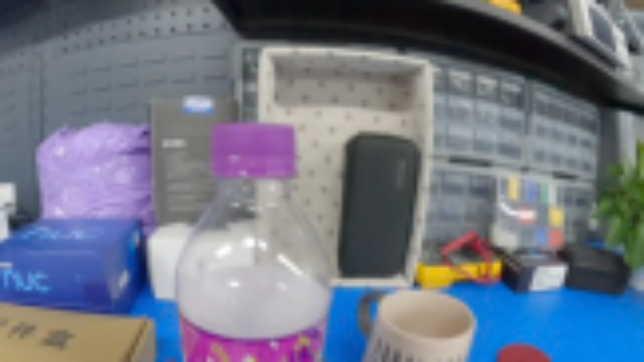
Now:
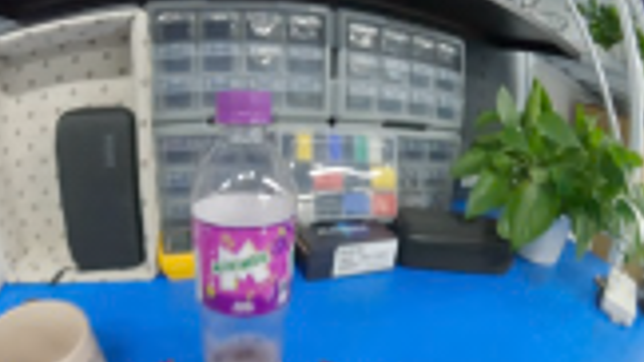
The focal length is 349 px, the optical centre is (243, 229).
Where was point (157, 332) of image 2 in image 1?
hidden
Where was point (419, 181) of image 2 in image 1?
[569, 222]
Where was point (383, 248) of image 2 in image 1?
[558, 271]
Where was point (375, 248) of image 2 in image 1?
[554, 271]
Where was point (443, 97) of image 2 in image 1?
[585, 154]
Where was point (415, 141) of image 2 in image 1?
[569, 189]
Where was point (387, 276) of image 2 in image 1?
[559, 293]
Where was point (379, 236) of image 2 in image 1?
[555, 262]
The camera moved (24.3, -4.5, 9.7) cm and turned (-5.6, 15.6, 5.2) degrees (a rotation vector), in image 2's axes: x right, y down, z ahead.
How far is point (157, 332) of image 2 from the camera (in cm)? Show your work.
In image 1: hidden, so can't triangulate
Estimated depth ≈ 36.0 cm
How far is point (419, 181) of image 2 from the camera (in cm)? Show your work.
In image 1: (569, 222)
Lens distortion: too large to triangulate
Estimated depth ≈ 57.9 cm
